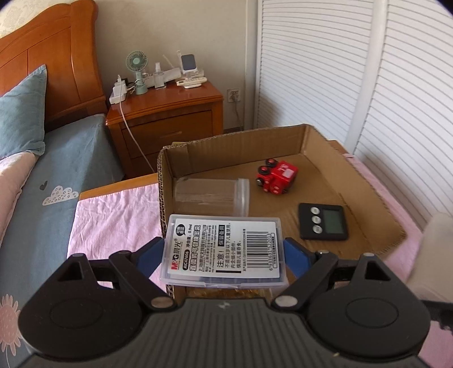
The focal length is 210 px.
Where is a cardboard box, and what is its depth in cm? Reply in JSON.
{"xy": [326, 178], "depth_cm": 31.9}
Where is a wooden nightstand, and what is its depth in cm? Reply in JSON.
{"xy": [161, 118], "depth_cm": 76.7}
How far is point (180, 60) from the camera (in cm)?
82.0
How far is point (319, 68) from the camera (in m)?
0.646
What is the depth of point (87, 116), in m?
0.785
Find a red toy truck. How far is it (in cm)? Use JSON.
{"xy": [276, 177], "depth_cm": 29.4}
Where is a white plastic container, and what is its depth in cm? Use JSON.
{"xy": [206, 250], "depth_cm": 13.9}
